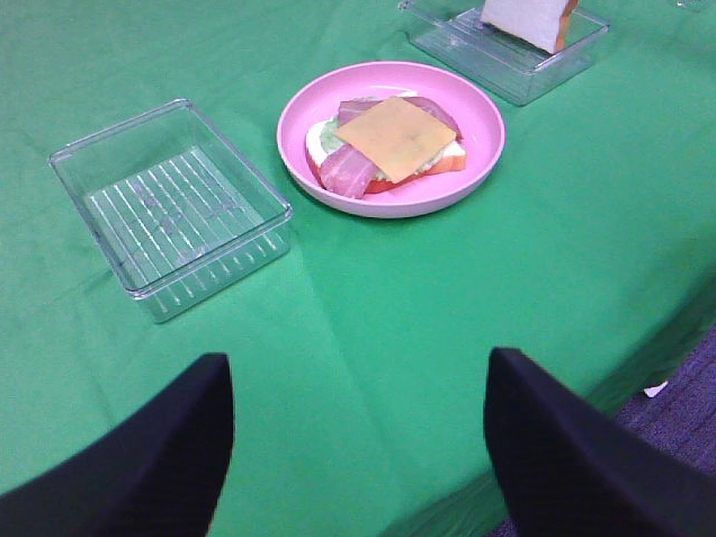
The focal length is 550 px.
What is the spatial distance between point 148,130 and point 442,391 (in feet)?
1.164

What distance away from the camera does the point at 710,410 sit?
1.100 meters

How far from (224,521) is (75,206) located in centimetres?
27.1

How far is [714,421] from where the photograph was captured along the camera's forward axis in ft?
3.564

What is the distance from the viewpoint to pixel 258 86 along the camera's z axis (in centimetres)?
61.3

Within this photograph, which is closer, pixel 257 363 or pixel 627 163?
pixel 257 363

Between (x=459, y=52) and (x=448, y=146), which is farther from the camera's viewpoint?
(x=459, y=52)

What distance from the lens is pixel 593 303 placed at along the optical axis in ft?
1.391

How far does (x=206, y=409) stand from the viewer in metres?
0.101

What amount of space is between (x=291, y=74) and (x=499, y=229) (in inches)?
12.27

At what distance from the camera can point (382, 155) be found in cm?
48.6

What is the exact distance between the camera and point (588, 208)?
483 millimetres

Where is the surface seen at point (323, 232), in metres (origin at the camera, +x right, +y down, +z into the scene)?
(-0.029, -0.031, 0.475)

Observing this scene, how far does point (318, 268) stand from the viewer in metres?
0.451

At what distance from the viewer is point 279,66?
63.6 cm

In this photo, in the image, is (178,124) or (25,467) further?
(178,124)

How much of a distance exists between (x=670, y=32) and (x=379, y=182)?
0.440m

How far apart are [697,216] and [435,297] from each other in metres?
0.242

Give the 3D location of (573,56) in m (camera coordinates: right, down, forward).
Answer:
(0.223, -0.219, 0.571)

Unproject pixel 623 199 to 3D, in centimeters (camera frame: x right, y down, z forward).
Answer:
(23.2, -6.0, 48.9)

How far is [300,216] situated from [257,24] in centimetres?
34.9

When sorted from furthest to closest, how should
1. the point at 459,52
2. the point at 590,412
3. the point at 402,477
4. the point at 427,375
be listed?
1. the point at 459,52
2. the point at 427,375
3. the point at 402,477
4. the point at 590,412

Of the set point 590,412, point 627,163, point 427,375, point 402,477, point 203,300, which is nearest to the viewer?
point 590,412
